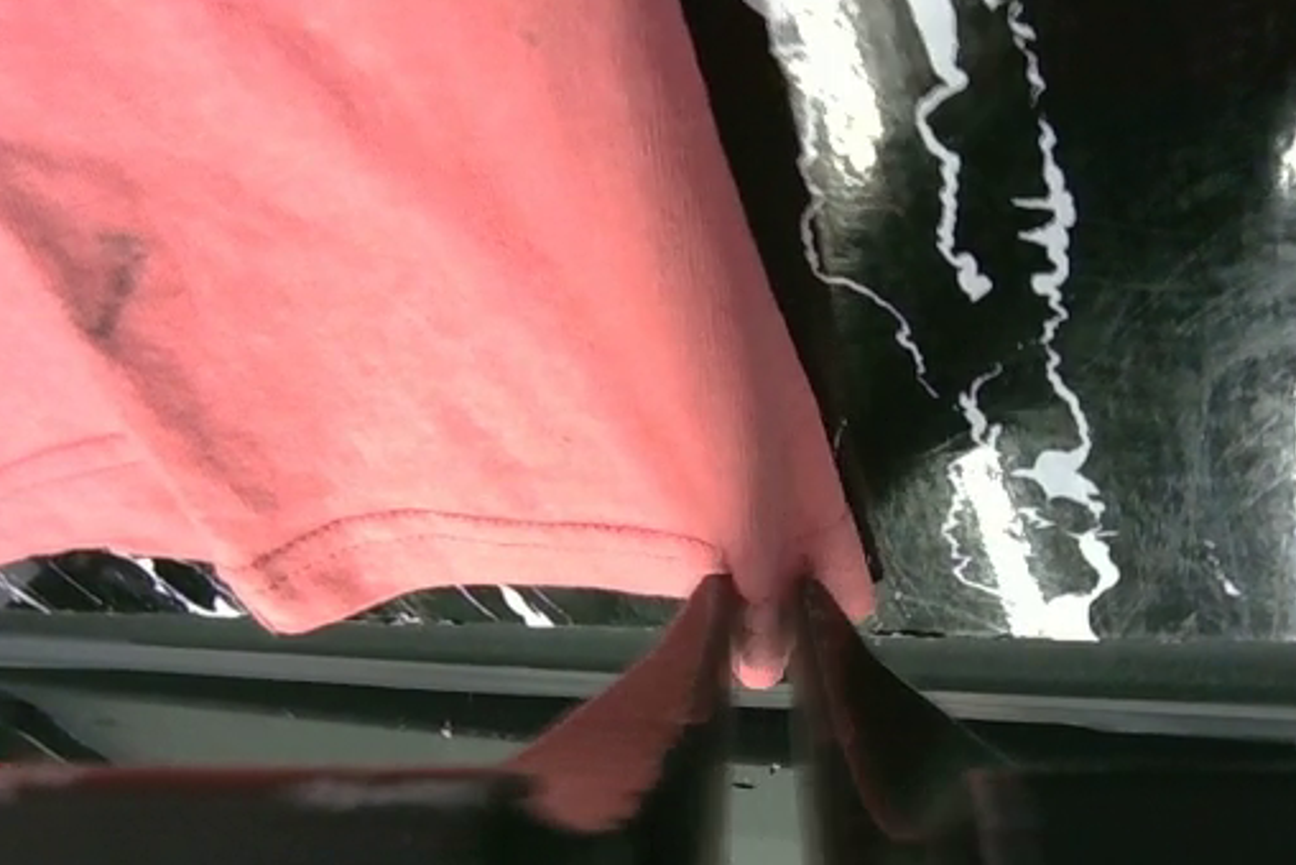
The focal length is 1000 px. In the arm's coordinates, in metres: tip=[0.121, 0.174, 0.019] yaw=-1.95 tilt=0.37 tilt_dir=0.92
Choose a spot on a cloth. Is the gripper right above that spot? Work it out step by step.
Cloth: at (358, 297)
Where the gripper would land: (761, 603)
Gap right in the image ≈ -0.065 m
Gap up in the image ≈ 0.036 m
Image right, in the arm's axes = (cos(yaw), sin(yaw)) = (cos(-1.95), sin(-1.95)) = (-0.370, -0.929)
Image up, in the arm's axes = (-sin(yaw), cos(yaw)) = (0.929, -0.370)
Move = gap right · image right + gap up · image up = -0.065 · (-0.370, -0.929) + 0.036 · (0.929, -0.370) = (0.057, 0.047) m
Target = tip + move = (0.121, 0.174) + (0.057, 0.047) = (0.178, 0.221) m
Length of the move = √(0.057² + 0.047²) = 0.074 m
Lined up (within 0.02 m)? 0.074 ≥ 0.02, so no
